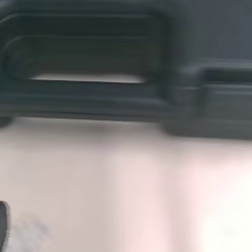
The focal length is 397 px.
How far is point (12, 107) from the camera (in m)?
0.200
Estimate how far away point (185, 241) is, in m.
0.197
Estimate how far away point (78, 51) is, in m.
0.215
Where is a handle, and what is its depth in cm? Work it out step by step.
Pixel: (82, 102)
Opposite edges: (62, 112), (64, 0)
Size in pixels = √((64 - 62)² + (112 - 0)²) = 112 px
Physical size ≈ 5.4 cm
Distance = focal length × physical size / size in pixels = 397 × 5.4 / 112 = 19.1 cm
